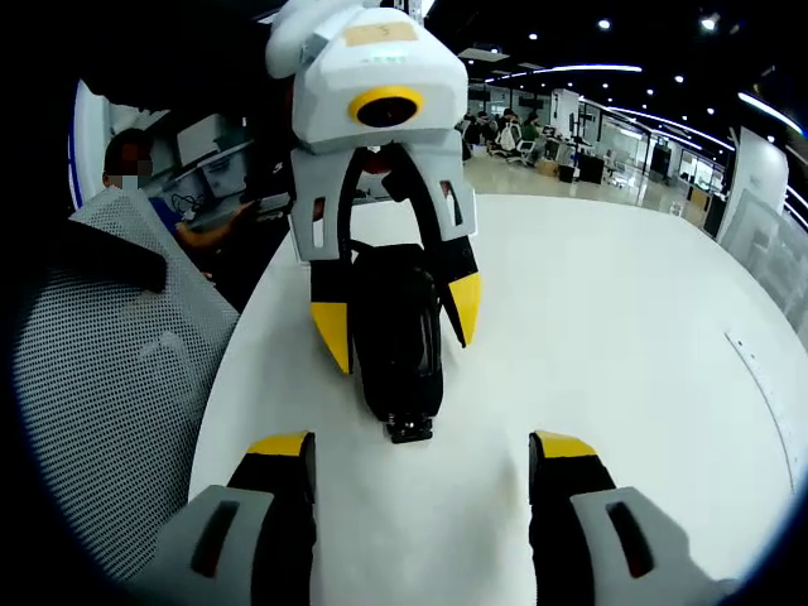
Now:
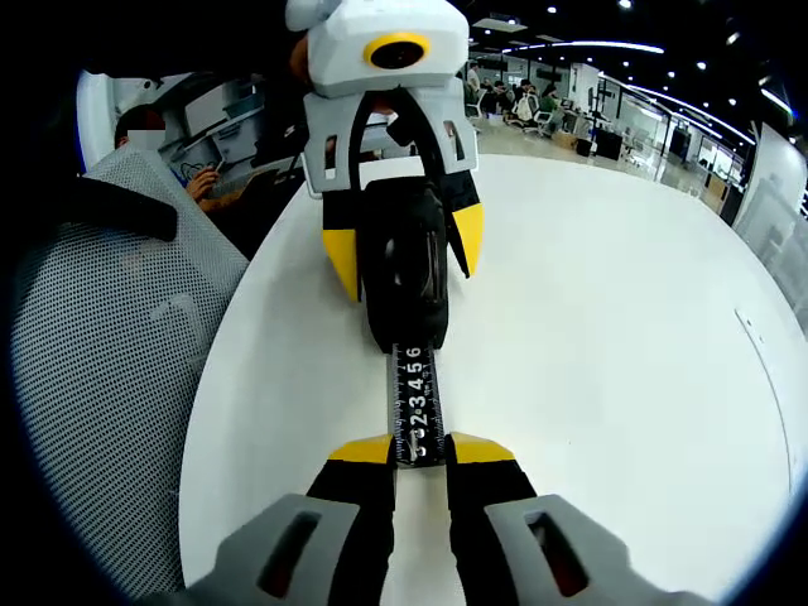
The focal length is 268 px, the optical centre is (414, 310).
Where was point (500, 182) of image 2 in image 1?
[490, 225]
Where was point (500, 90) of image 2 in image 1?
[483, 120]
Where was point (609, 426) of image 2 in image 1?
hidden
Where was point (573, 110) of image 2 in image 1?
[555, 137]
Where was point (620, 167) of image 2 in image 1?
[603, 190]
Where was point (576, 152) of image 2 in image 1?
[559, 178]
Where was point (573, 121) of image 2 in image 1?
[556, 148]
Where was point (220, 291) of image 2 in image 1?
[211, 344]
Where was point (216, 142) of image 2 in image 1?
[206, 174]
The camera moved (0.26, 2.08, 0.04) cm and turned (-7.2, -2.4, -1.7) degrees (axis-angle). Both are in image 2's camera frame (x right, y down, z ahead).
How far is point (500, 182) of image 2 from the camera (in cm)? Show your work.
Match in image 1: (490, 225)
Lens distortion: too large to triangulate
Depth: about 34.1 cm
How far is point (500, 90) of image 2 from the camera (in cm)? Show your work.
Match in image 1: (483, 120)
Lens distortion: too large to triangulate
Depth: about 343.0 cm
